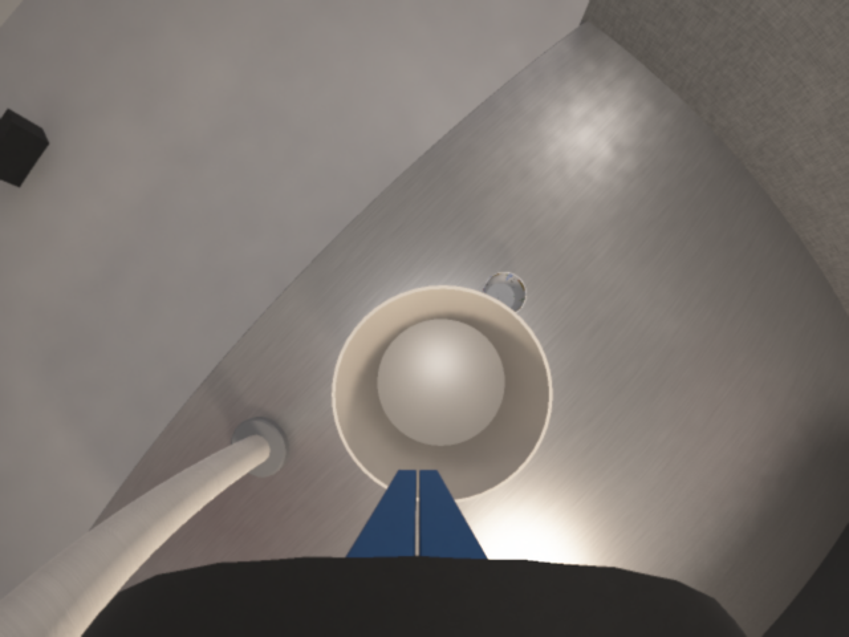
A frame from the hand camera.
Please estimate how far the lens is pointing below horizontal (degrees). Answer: 86
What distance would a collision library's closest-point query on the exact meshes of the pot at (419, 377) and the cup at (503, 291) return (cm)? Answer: 1.8
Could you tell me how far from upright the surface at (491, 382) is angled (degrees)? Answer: 90
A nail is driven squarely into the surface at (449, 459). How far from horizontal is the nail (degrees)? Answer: 7
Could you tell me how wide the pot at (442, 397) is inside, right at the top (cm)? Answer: 21.5
